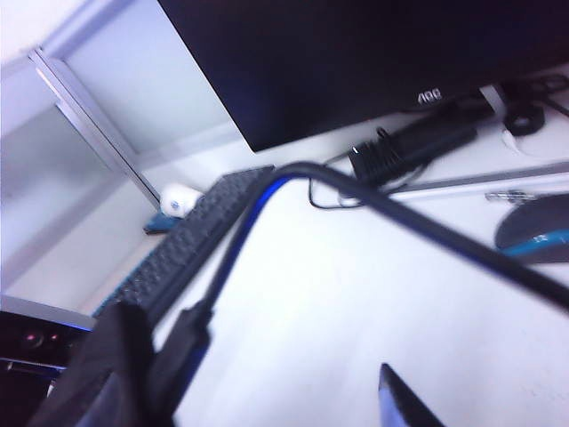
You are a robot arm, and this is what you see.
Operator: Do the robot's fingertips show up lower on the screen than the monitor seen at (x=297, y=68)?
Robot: yes
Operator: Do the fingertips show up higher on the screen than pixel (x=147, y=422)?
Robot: yes
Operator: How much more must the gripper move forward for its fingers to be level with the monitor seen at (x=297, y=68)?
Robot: 0.424 meters
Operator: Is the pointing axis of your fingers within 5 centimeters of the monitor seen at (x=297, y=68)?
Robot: yes
